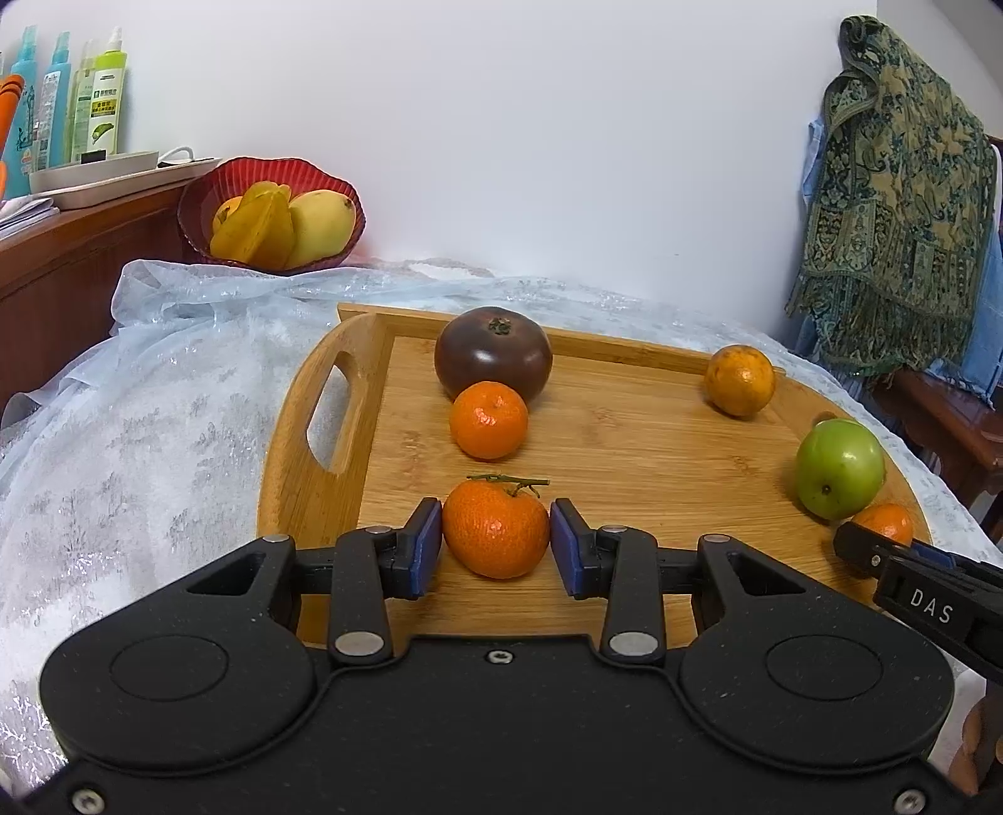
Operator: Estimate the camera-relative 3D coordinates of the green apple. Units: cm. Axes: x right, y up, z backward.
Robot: (18.1, -3.5, -19.7)
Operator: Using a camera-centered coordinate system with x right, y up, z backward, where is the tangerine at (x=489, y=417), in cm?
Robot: (-0.4, -1.0, -21.0)
